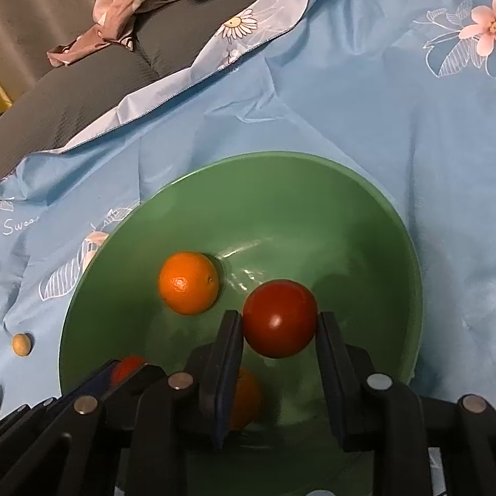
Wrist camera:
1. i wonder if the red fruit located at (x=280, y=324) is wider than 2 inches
no
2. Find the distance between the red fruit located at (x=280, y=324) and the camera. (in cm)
10.8 centimeters
